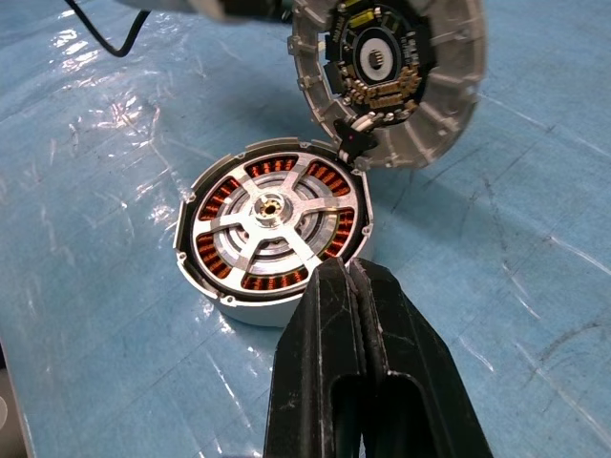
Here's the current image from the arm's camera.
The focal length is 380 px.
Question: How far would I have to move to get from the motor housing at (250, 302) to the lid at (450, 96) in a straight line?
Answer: 110 mm

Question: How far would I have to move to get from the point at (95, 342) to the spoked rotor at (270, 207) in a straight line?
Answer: 120 mm

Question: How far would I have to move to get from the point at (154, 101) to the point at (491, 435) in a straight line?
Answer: 329 mm

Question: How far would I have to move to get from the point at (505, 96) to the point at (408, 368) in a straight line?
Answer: 245 mm

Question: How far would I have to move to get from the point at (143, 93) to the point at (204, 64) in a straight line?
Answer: 61 mm

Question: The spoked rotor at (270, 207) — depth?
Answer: 177 mm

